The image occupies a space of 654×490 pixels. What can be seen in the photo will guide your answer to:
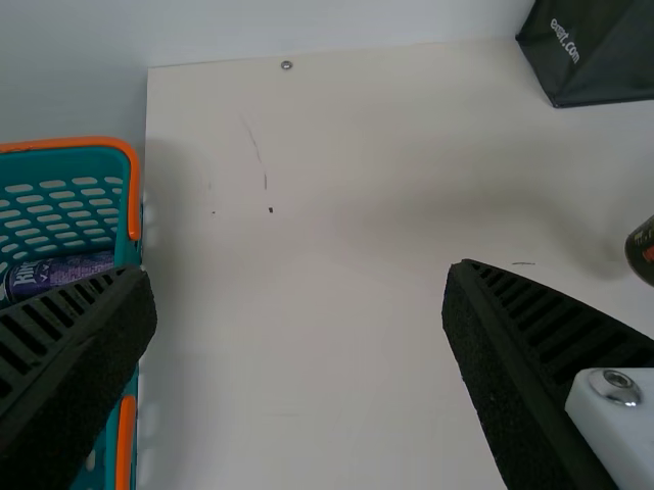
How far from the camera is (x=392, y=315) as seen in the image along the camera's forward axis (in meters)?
0.363

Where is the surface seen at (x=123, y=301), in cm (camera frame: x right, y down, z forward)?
(-5.0, 1.5, 9.7)

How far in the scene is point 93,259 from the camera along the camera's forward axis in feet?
1.543

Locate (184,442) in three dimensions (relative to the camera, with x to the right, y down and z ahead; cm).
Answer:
(-11.3, 16.2, 31.4)

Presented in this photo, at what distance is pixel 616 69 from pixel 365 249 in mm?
357

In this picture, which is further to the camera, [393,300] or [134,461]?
[393,300]

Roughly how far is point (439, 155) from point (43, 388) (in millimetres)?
428

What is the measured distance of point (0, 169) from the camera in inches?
15.54

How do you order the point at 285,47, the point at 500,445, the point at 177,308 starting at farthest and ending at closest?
the point at 285,47, the point at 177,308, the point at 500,445

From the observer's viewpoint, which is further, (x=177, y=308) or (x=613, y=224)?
(x=613, y=224)

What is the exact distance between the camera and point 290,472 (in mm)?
307

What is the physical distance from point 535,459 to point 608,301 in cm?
38.6

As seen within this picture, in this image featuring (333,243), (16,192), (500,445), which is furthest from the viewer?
(16,192)

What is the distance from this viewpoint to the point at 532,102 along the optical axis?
0.481m

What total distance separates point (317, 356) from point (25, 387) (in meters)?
0.289

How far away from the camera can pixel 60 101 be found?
19.84 inches

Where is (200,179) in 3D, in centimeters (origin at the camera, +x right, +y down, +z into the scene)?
(-13.3, -6.3, 42.0)

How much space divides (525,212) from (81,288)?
0.417m

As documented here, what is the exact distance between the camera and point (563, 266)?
0.388 meters

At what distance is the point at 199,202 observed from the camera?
0.408 meters

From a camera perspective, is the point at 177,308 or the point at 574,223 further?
the point at 574,223

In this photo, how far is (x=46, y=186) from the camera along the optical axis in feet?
1.385

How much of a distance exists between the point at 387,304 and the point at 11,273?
1.423ft
